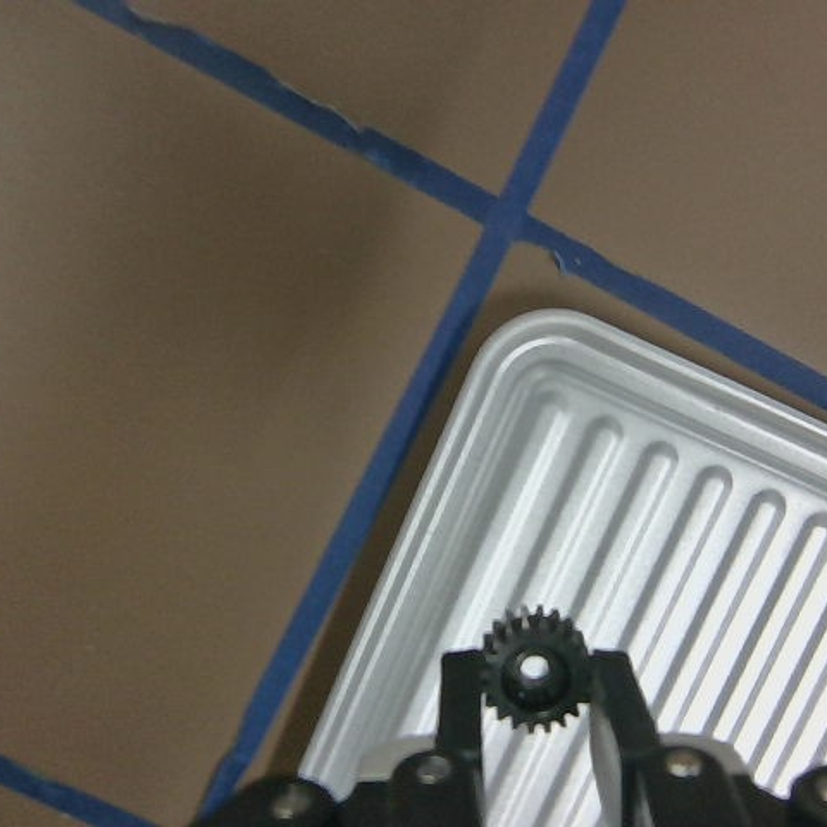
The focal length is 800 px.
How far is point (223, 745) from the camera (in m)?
0.287
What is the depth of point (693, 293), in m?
0.274
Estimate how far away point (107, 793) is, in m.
0.287
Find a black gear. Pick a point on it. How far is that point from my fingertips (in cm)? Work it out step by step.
Where the fingertips would meet: pixel (536, 707), depth ≈ 16.0 cm
Black gear: pixel (534, 653), depth ≈ 15.7 cm
Forward = object depth - fingertip depth = 15.7 - 16.0 = -0.3 cm
Right of the fingertips ≈ 0.0 cm
Down from the fingertips ≈ -1.2 cm
Straight-line distance = sqrt(forward^2 + right^2 + down^2) = sqrt((-0.3)^2 + 0.0^2 + (-1.2)^2) = 1.2 cm
